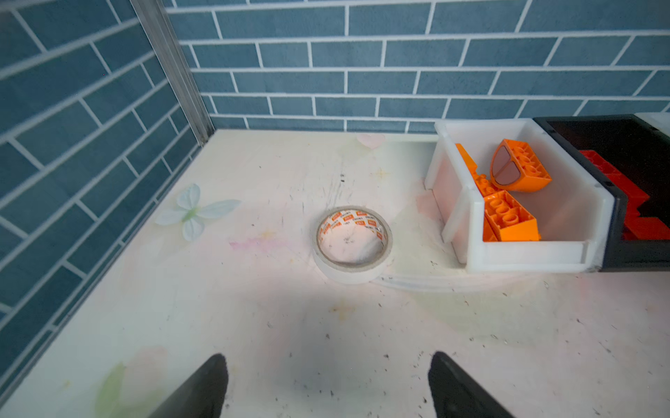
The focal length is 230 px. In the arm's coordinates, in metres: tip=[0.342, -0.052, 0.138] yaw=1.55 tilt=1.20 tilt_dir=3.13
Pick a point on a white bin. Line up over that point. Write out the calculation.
White bin: at (571, 206)
Where the gripper would land: (330, 402)
Offset right in the picture ≈ 0.250 m
Offset up in the picture ≈ 0.146 m
Picture right, in the arm's axes = (cos(yaw), sin(yaw)) = (cos(1.55), sin(1.55)) = (0.021, 1.000)
Picture up, in the arm's axes = (-sin(yaw), cos(yaw)) = (-1.000, 0.021)
Move = offset right * picture right + offset up * picture up = 0.250 * (0.021, 1.000) + 0.146 * (-1.000, 0.021) = (-0.141, 0.253) m
New position = tip + move = (0.342, -0.052) + (-0.141, 0.253) = (0.201, 0.201) m
Distance to move = sqrt((-0.141)^2 + 0.253^2) = 0.290 m
Lined up before the move (within 0.02 m)? 0.290 >= 0.02, so no
